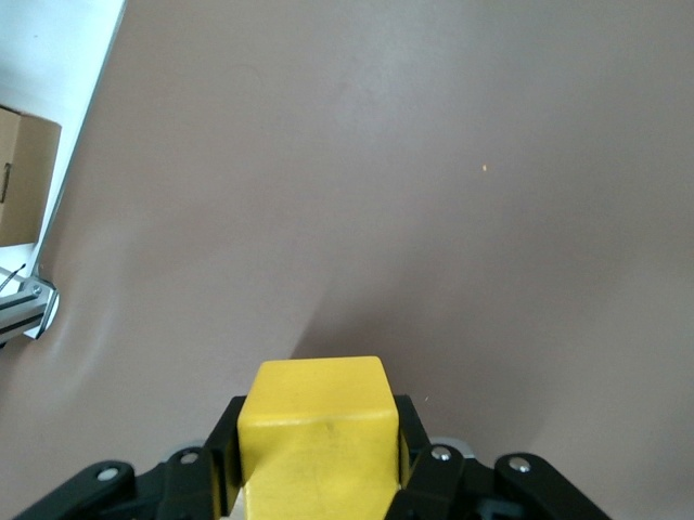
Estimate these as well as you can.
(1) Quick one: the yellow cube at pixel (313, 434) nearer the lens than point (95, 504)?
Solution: No
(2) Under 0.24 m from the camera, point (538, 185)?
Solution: No
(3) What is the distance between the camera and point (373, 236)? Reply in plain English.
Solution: Point (373, 236) sits about 0.538 m away.
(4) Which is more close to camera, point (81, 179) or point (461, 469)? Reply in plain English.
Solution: It's point (461, 469).
